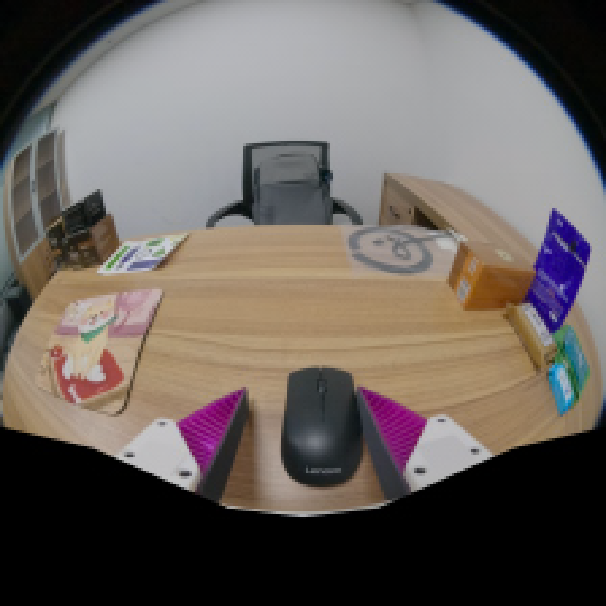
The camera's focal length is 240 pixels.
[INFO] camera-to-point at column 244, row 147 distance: 37.9 in
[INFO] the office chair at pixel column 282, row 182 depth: 36.4 in
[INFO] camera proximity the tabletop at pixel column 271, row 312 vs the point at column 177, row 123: The tabletop at pixel column 271, row 312
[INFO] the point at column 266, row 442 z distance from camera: 6.6 in
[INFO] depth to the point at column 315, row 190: 36.5 in
